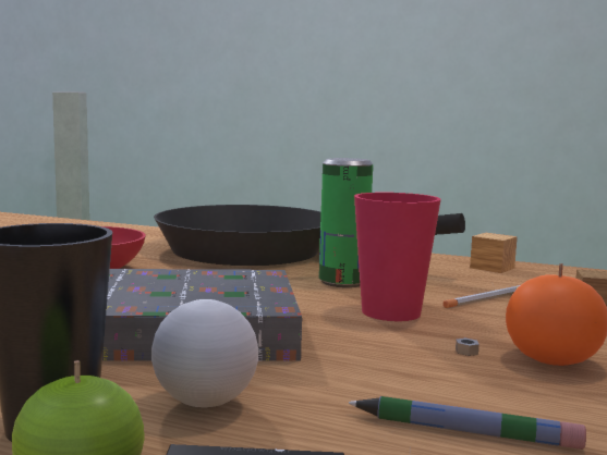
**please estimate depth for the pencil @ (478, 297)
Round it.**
It's about 71 cm away.

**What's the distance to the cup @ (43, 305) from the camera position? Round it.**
35 cm.

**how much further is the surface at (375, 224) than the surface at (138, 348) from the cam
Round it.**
I'd say 11 cm.

